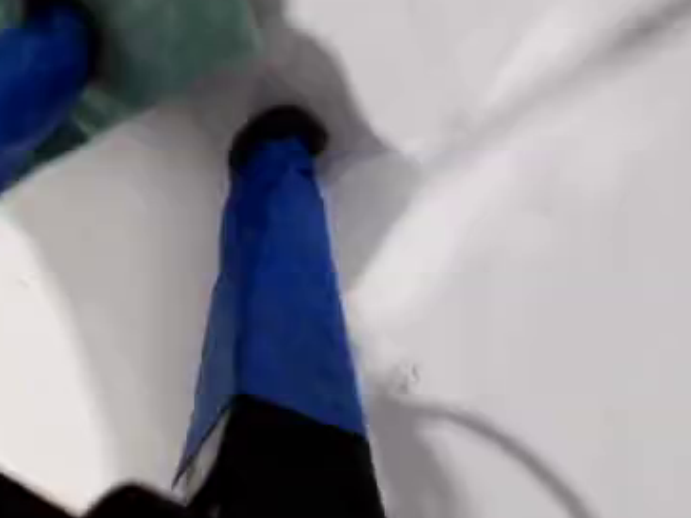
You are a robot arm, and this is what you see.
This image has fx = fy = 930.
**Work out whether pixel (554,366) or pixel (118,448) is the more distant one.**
pixel (118,448)

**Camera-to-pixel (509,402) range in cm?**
21.2cm

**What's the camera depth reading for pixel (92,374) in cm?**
24.2cm

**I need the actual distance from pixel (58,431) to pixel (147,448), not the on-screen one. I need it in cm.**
2.7cm

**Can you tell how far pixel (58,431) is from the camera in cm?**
25.5cm

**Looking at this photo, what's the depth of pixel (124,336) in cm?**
23.4cm

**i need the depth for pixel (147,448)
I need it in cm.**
25.0cm

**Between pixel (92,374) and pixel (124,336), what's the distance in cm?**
1.7cm

